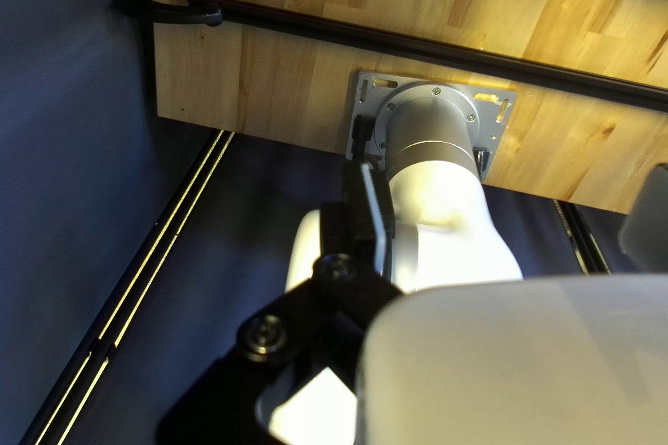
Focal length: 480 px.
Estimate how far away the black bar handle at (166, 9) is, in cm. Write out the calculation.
Real size ≈ 11.9 cm
Endpoints: (113, 2), (222, 18)
Apparent size = √((222 - 113)² + (18 - 2)²) = 110 px
Distance = focal length × real size / apparent size = 480 × 11.9 / 110 = 51.9 cm
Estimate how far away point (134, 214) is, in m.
0.70
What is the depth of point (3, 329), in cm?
45.6
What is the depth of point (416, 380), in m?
0.07
